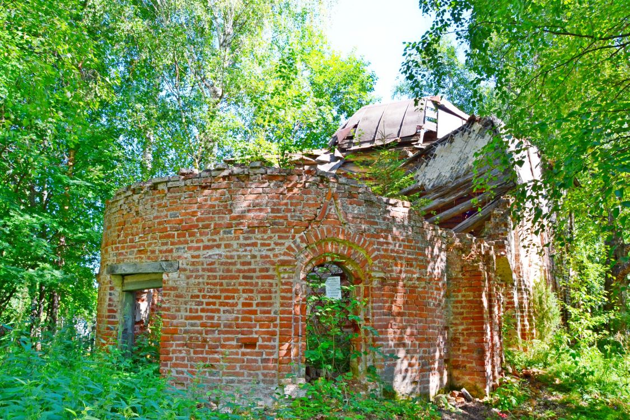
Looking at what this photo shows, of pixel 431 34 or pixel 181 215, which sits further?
pixel 431 34

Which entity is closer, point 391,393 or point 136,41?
point 391,393

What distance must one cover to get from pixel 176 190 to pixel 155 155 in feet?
36.1

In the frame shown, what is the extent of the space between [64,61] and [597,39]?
9.19 m

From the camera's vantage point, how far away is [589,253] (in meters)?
13.9

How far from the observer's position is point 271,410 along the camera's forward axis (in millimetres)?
5422

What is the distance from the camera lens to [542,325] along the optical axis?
1033 centimetres

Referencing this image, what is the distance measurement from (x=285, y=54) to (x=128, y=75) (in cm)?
699

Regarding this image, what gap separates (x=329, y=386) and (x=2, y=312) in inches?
459

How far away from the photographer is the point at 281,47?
2120 centimetres

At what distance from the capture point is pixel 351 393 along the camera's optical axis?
5.95m

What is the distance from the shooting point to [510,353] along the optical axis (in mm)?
9391

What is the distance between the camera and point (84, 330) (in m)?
7.95

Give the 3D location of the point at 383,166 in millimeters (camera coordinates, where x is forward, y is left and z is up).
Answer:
(9914, -1425, 905)

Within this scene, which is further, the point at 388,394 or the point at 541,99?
the point at 541,99

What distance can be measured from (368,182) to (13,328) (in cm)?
681

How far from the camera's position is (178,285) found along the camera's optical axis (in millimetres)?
6266

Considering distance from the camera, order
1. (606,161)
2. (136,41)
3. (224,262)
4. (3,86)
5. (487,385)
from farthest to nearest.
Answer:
(136,41) > (3,86) > (487,385) > (224,262) > (606,161)

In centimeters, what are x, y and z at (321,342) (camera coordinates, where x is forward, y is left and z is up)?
(675, -10, -188)

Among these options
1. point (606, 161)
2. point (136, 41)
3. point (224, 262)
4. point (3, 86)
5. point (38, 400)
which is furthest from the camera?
point (136, 41)

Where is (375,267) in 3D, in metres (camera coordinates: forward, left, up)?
(6.66, -0.85, -0.80)

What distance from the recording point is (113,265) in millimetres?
7078

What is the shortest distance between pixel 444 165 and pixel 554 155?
11.3 ft
